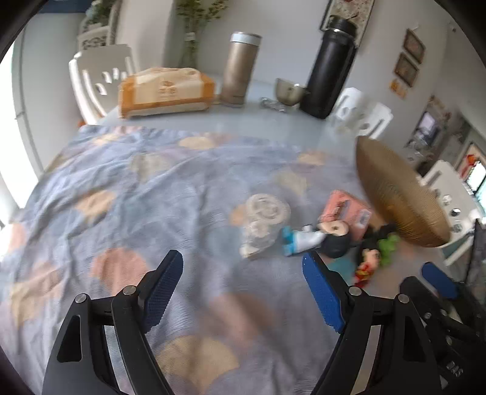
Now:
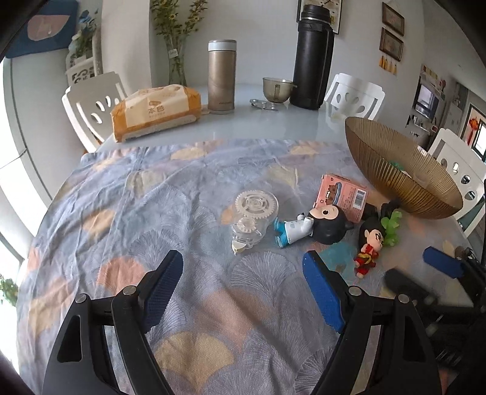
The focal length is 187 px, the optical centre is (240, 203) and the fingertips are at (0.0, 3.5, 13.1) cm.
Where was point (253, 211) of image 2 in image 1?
[265, 215]
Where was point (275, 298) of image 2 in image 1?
[281, 305]
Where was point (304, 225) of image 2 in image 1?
[315, 238]
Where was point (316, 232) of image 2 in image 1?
[325, 246]
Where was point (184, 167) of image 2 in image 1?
[194, 157]
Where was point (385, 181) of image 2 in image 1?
[386, 204]
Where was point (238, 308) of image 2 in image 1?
[245, 313]
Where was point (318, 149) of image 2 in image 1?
[324, 161]
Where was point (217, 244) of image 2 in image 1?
[226, 245]
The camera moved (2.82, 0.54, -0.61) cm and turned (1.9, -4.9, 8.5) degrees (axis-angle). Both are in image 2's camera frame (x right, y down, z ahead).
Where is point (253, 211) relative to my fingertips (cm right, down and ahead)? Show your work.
In image 1: (265, 215)
Lens distortion: small
With the camera's turn undone = (265, 215) rotated by (-1.9, 4.9, -8.5) degrees = (284, 216)
Shift in x = 284 - 253 = 31 px
Pixels from centre = 284 - 240 = 44 px
Depth = (focal length * move right - pixels from centre * move ahead) / shift = (187 * 2.82 - 44 * (-0.61)) / 31 = (527.34 - (-26.84)) / 31 = 554.18 / 31 = 17.9 cm
Right of the camera = (x - centre x) * depth / focal length = (253 - 240) * 17.9 / 187 = 1.2 cm
Down from the camera = (y - centre y) * depth / focal length = (211 - 203) * 17.9 / 187 = 0.8 cm
From the fingertips = (right, down, depth) - fingertips = (1.2, 0.8, 17.9) - (0.0, 3.5, 13.1) = (1.2, -2.7, 4.8) cm
Between the fingers? no
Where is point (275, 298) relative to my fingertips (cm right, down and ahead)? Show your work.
In image 1: (281, 305)
Lens distortion: too large to triangulate
Estimated depth ≈ 13.2 cm
Right of the camera ≈ 2.7 cm
Down from the camera ≈ 7.5 cm
From the fingertips = (right, down, depth) - fingertips = (2.7, 7.5, 13.2) - (0.0, 3.5, 13.1) = (2.7, 4.0, 0.1) cm
Between the fingers? no
